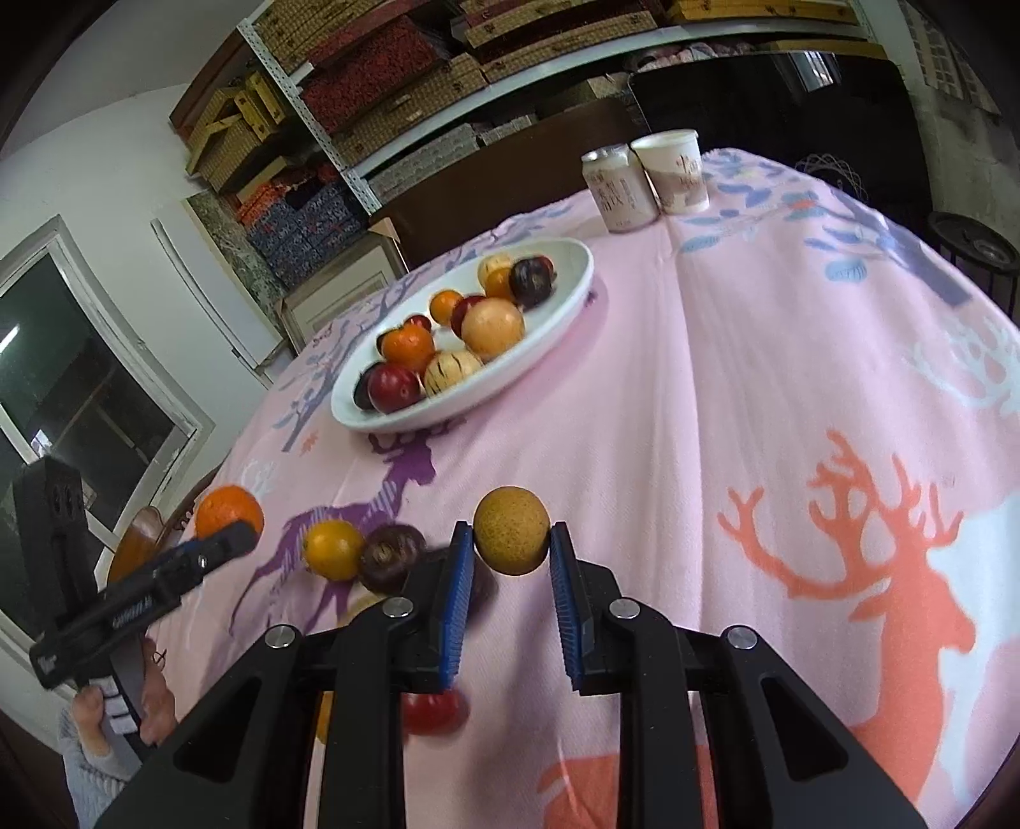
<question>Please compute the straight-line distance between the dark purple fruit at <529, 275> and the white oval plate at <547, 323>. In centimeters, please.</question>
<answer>Approximately 9.5 cm.</answer>
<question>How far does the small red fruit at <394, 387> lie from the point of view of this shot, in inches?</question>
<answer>Depth: 10.7 in.</answer>
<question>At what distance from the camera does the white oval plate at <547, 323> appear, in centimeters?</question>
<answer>22.7 cm, roughly.</answer>
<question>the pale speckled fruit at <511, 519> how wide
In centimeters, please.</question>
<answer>Around 2.3 cm, I'd say.</answer>
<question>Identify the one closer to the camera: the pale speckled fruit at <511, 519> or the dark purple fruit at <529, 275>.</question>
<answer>Closer: the pale speckled fruit</answer>
